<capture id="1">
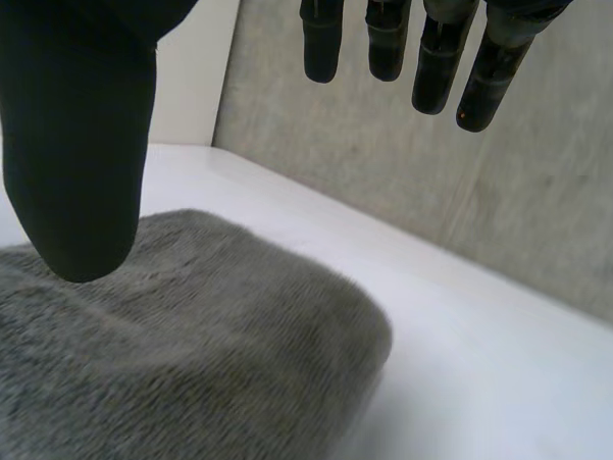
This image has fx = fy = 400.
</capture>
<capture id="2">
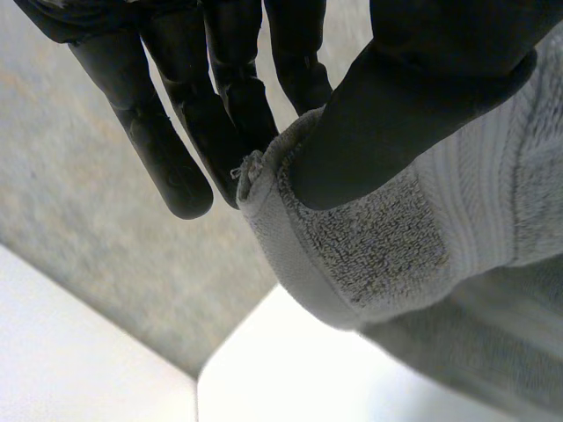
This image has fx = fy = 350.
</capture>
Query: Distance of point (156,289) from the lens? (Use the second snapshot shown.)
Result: 0.668 m
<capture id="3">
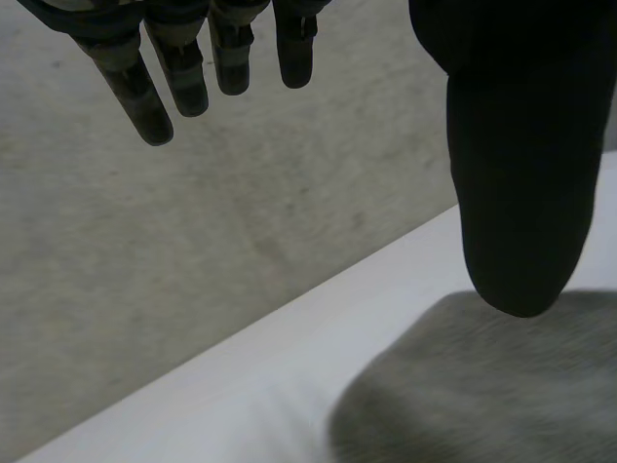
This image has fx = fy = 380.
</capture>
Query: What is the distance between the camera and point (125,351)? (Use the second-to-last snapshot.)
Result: 0.606 m
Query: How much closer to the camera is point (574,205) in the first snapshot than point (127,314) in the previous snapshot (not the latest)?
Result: 0.125 m
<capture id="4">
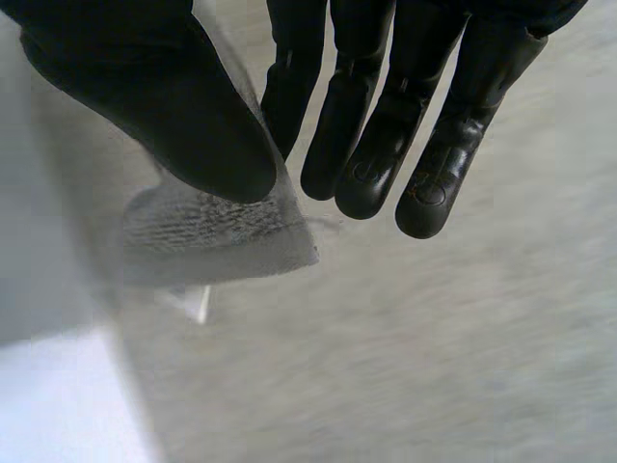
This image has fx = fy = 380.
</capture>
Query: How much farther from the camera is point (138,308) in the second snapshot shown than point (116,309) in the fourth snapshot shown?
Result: 0.092 m
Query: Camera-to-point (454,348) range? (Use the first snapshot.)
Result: 0.404 m
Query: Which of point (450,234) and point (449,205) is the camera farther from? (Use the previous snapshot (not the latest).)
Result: point (449,205)
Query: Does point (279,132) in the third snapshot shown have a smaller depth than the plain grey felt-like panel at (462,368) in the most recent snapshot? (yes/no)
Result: no
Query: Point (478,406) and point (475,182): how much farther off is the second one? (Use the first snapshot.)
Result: 0.272 m
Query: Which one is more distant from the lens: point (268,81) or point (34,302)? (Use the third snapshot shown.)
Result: point (268,81)
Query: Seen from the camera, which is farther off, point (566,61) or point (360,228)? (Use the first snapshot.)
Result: point (360,228)
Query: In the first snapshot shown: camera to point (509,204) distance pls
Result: 0.582 m
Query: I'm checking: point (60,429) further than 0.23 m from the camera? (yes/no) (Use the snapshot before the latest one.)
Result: yes
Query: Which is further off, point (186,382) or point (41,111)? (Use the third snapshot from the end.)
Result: point (186,382)
